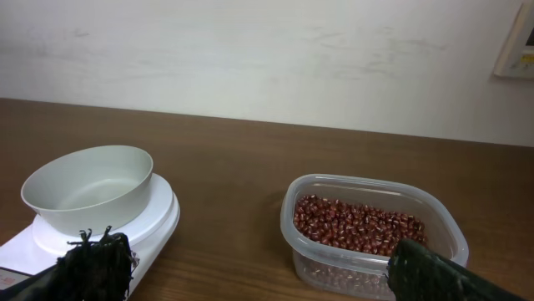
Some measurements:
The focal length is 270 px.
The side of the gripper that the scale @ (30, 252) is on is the left.
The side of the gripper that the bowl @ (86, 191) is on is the left.
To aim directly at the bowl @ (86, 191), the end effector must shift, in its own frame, down.
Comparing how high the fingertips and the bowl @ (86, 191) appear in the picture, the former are lower.
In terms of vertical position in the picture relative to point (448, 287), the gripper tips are further up.
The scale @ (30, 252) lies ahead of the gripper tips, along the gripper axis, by 129 millimeters.
